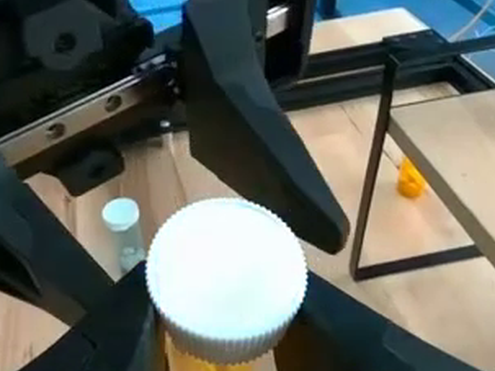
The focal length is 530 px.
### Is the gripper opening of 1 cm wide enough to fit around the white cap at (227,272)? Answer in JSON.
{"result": false}

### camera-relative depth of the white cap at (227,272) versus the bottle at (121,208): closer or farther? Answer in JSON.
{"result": "closer"}

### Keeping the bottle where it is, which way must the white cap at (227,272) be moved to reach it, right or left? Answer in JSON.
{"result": "left"}

